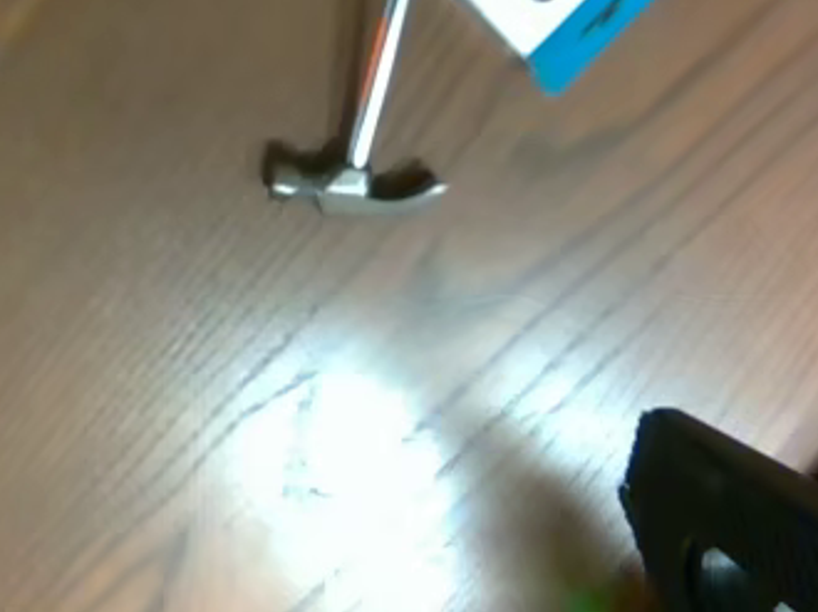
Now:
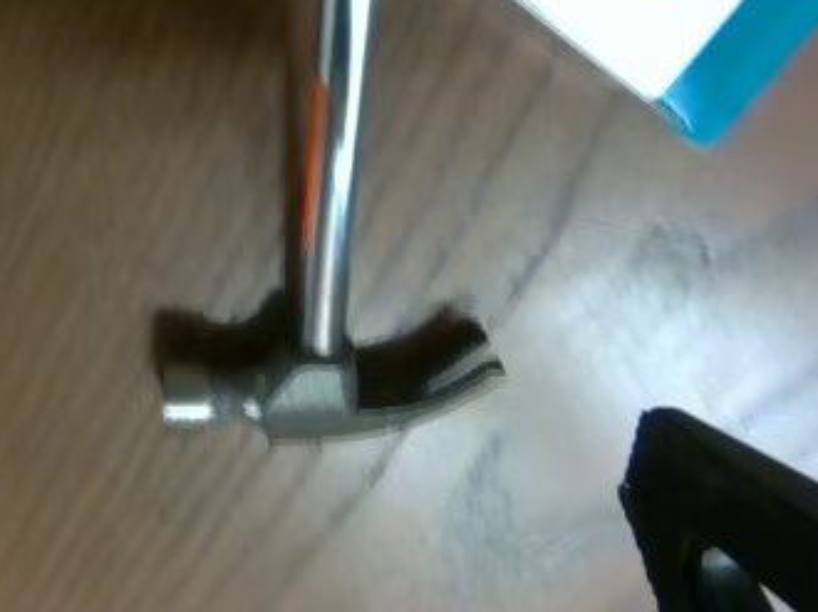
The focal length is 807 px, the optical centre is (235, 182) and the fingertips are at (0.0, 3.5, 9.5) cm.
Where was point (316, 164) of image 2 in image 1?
[371, 64]
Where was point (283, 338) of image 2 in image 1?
[336, 159]
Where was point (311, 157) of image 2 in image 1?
[369, 61]
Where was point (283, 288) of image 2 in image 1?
[338, 136]
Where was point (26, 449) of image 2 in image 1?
[182, 210]
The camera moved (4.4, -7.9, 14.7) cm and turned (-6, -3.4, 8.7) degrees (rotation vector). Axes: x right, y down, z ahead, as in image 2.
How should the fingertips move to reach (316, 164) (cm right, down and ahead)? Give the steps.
In image 1: (371, 64)
Lens distortion: small
Corrected for the turn = (371, 64) rotated by (6, 3.4, -8.7) degrees = (398, -49)
Disparity in y = -49 − 164 = -213 px
Pixels from centre = -49 − 182 = -231 px
Depth = (focal length × move down − pixels from centre × move ahead) / disparity = (807 × (-7.9) − (-231) × 14.7) / (-213) = (-6375.3 − (-3395.7)) / (-213) = -2979.6 / (-213) = 14.0 cm
Right of the camera = (x − centre x) × depth / focal length = (316 − 235) × 14.0 / 807 = 1.4 cm
Down from the camera = (y − centre y) × depth / focal length = (164 − 182) × 14.0 / 807 = -0.3 cm
From the fingertips = (right, down, depth) − fingertips = (1.4, -0.3, 14.0) − (0.0, 3.5, 9.5) = (1.4, -3.8, 4.5) cm
Is that point where the fingertips would close? no
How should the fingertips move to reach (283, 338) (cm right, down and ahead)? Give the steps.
In image 1: (336, 159)
Lens distortion: small
Corrected for the turn = (336, 159) rotated by (6, 3.4, -8.7) degrees = (375, 55)
Disparity in y = 55 − 338 = -283 px
Pixels from centre = 55 − 182 = -127 px
Depth = (focal length × move down − pixels from centre × move ahead) / disparity = (807 × (-7.9) − (-127) × 14.7) / (-283) = (-6375.3 − (-1866.9)) / (-283) = -4508.4 / (-283) = 15.9 cm
Right of the camera = (x − centre x) × depth / focal length = (283 − 235) × 15.9 / 807 = 0.9 cm
Down from the camera = (y − centre y) × depth / focal length = (338 − 182) × 15.9 / 807 = 3.1 cm
From the fingertips = (right, down, depth) − fingertips = (0.9, 3.1, 15.9) − (0.0, 3.5, 9.5) = (0.9, -0.4, 6.4) cm
Is that point where the fingertips would close? no
